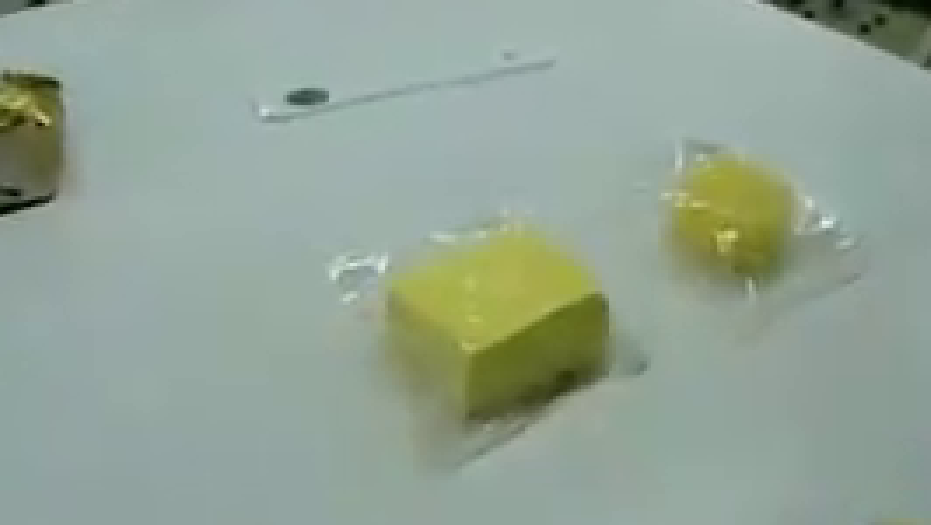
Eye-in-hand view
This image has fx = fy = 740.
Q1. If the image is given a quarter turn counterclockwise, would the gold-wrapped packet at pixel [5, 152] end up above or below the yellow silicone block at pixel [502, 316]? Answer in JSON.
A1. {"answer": "below"}

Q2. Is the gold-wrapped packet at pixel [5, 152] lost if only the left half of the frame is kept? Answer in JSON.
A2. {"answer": "no"}

